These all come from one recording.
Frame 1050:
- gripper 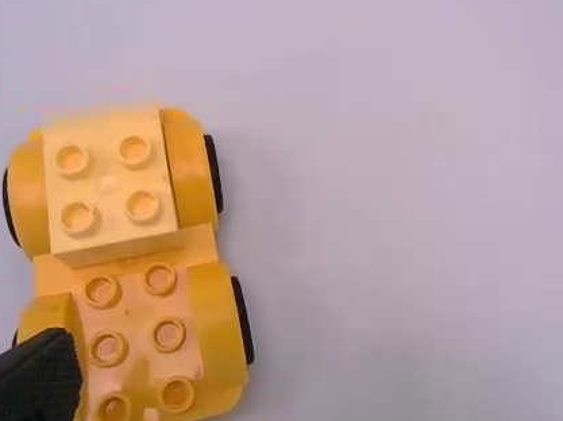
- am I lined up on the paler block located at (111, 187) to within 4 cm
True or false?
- False.
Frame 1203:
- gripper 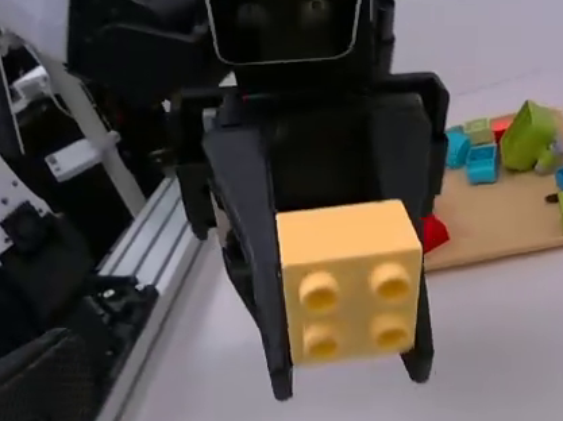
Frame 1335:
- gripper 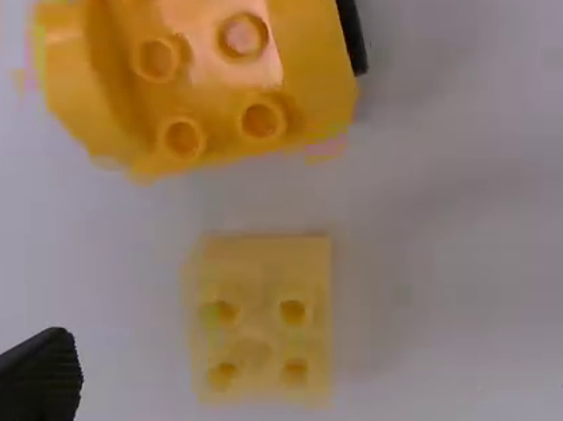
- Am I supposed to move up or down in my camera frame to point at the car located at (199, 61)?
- Up.
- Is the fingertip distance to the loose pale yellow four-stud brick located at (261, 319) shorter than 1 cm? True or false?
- False.
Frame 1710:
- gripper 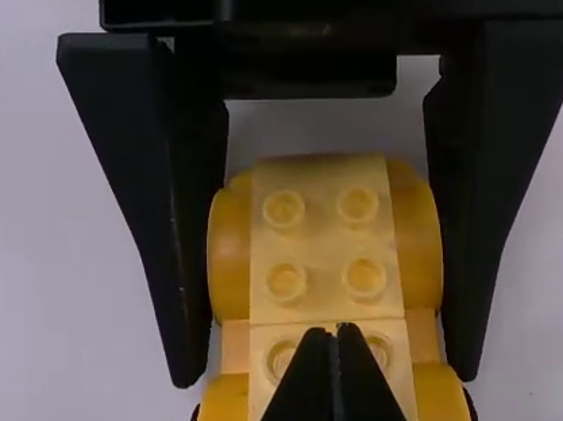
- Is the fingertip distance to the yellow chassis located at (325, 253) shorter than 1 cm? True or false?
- False.
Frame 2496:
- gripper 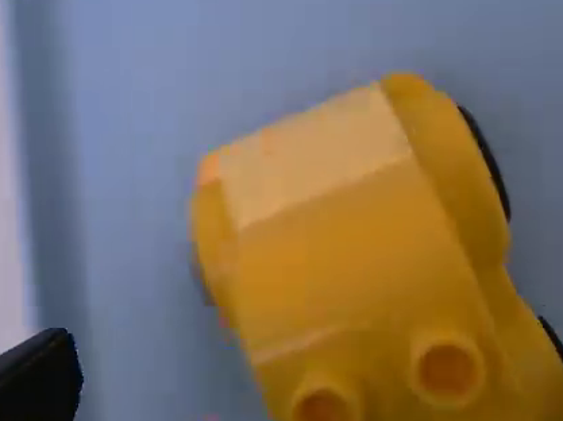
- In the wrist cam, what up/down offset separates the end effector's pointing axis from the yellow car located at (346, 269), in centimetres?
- Up: 2.3 cm.
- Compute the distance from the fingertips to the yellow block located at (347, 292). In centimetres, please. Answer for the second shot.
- Approximately 2.5 cm.
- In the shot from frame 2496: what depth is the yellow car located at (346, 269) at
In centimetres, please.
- Approximately 8.0 cm.
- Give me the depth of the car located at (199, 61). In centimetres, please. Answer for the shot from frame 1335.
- Approximately 10.0 cm.
